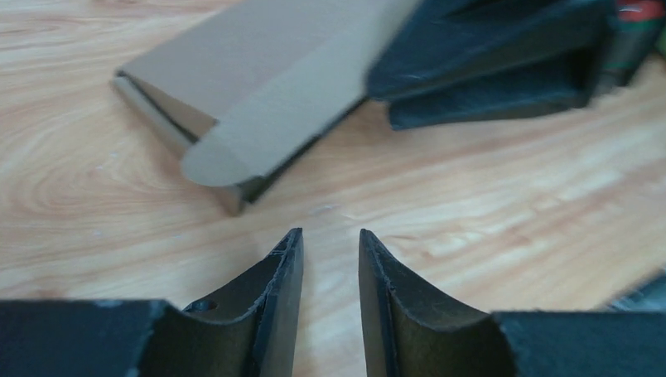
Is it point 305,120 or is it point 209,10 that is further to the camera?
point 209,10

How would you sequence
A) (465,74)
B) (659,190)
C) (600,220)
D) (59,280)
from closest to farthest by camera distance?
(465,74)
(59,280)
(600,220)
(659,190)

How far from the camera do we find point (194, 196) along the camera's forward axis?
0.181 m

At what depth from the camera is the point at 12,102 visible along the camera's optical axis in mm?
171

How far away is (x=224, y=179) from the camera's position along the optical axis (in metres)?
0.133

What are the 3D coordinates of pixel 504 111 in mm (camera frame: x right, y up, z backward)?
(76, 34, -157)

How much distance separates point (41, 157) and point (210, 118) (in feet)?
0.331

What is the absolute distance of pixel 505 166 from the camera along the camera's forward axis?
0.811ft

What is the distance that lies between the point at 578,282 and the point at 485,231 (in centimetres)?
7.5

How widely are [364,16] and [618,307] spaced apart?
0.809 ft

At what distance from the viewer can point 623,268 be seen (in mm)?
247

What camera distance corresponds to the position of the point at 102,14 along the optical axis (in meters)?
0.200

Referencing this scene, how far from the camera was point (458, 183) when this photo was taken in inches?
9.09

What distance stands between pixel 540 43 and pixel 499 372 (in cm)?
11.7

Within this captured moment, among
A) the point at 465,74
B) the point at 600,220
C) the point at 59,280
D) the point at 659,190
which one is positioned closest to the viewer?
the point at 465,74

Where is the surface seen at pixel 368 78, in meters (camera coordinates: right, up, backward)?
(0.014, 0.044, -0.144)

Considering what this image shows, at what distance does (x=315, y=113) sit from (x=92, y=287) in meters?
0.124

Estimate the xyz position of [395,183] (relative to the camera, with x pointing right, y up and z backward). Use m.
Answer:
(0.038, 0.003, -0.217)

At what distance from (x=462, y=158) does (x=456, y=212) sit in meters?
0.040

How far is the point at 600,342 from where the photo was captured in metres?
0.031

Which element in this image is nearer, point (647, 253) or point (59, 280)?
point (59, 280)

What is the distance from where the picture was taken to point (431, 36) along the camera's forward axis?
132mm

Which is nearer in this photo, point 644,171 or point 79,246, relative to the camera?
point 79,246
